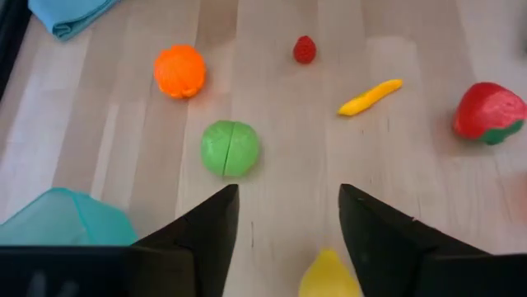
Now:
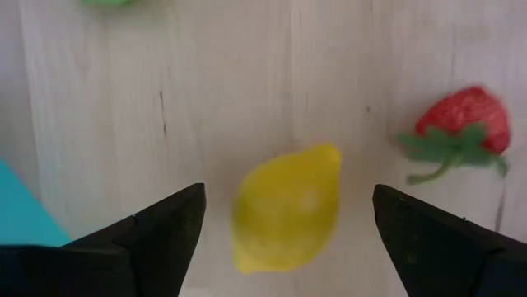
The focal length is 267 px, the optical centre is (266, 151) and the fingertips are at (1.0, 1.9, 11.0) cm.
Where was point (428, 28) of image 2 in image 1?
[403, 194]
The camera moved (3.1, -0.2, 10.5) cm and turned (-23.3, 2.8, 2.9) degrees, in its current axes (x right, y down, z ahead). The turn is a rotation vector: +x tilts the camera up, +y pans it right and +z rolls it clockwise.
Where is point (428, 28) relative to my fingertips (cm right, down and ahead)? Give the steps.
In image 1: (403, 194)
Lens distortion: too large to triangulate
Depth ~ 11.8 cm
Right of the camera ~ 7.3 cm
Down from the camera ~ -5.5 cm
From the fingertips = (right, down, depth) - fingertips = (7.3, -5.5, 11.8) - (1.0, 1.9, 11.0) = (6.3, -7.4, 0.8) cm
Between the fingers? no
